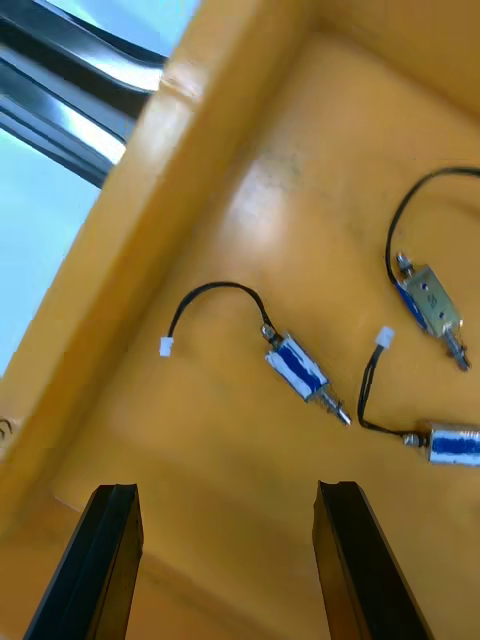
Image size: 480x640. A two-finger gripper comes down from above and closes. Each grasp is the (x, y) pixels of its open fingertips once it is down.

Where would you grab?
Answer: [[333, 372], [389, 366]]

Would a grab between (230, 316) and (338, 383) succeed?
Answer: No

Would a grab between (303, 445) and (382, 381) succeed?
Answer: No

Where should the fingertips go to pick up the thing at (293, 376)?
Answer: [[276, 388], [327, 352]]

